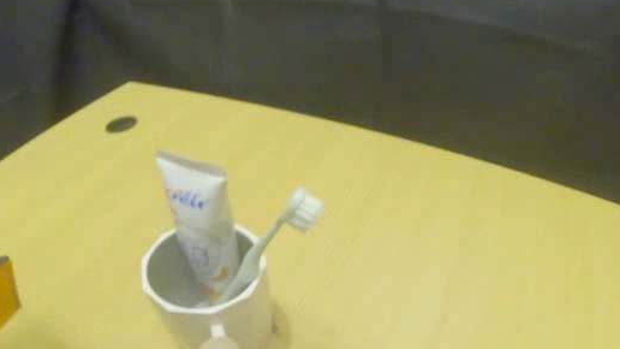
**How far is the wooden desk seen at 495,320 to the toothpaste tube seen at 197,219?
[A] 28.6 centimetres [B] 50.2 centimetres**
A

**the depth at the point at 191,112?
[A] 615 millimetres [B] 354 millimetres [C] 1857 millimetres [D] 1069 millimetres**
A

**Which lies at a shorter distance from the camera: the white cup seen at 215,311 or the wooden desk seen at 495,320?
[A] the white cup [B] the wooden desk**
A

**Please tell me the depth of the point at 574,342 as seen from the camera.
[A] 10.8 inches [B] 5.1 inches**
A

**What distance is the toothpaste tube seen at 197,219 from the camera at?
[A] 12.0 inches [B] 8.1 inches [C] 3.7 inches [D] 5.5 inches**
B

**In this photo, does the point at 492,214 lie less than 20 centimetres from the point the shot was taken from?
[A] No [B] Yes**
A

